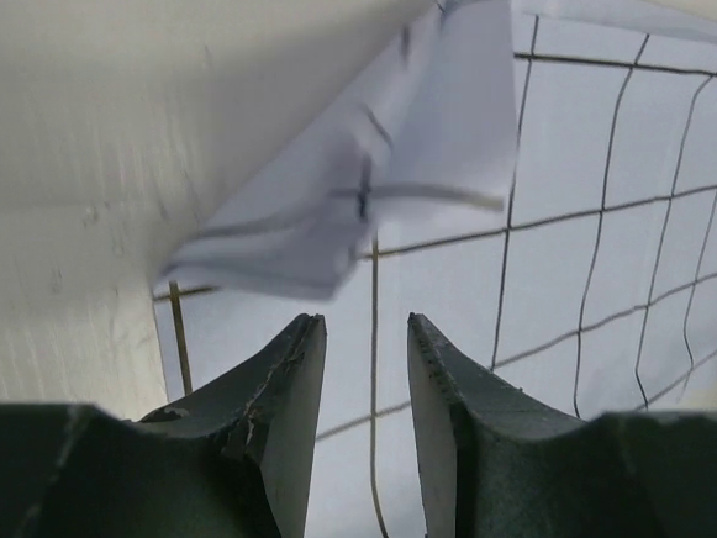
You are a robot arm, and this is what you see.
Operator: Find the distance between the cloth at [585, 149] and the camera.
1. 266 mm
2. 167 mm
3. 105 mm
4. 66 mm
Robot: 1. 266 mm
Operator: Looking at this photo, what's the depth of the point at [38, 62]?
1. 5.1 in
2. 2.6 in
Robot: 1. 5.1 in
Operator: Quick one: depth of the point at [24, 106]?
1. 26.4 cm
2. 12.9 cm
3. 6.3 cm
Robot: 2. 12.9 cm
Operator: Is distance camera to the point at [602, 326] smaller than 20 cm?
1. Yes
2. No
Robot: 2. No
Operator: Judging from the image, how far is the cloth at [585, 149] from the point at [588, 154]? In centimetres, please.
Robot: 0.5 cm
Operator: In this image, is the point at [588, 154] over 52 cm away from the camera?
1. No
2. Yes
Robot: 1. No
